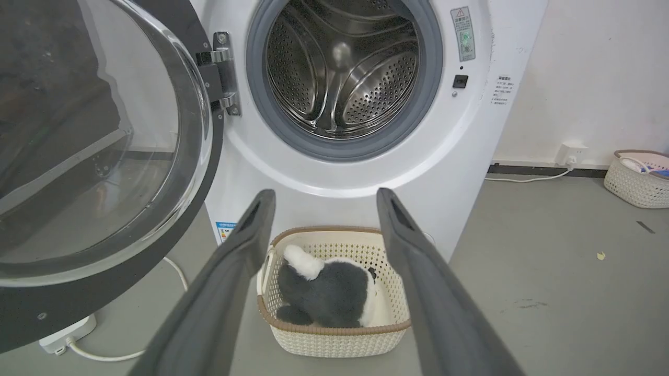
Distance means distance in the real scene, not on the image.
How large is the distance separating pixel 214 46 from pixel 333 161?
0.976 ft

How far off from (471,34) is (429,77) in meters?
0.09

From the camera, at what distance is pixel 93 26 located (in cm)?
23.4

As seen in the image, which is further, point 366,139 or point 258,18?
point 366,139

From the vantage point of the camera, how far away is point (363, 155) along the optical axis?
525 mm

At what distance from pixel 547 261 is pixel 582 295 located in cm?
11.7

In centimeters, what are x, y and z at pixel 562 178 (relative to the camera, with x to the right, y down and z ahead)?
(101.6, -1.7, 109.5)

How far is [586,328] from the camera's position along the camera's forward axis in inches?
21.70

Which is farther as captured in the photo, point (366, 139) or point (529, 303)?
point (529, 303)

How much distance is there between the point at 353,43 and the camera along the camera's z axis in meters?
0.73

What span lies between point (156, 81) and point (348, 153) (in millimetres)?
339

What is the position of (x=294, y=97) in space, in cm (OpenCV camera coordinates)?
(-12.4, -27.2, 81.7)

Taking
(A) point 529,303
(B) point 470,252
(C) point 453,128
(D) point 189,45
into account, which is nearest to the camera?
(D) point 189,45

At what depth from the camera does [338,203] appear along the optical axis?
0.57 meters

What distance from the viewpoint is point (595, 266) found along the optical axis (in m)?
0.70

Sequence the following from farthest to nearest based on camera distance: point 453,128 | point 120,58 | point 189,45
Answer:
point 453,128 > point 189,45 > point 120,58

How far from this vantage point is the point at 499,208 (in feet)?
3.02

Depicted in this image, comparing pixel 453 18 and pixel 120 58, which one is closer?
pixel 120 58

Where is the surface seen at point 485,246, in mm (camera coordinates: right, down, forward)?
(462, 196, 767)

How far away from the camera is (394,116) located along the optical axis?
50.5 cm

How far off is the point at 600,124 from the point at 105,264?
5.043 ft

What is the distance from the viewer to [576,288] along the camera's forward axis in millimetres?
643

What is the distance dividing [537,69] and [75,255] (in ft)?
4.22
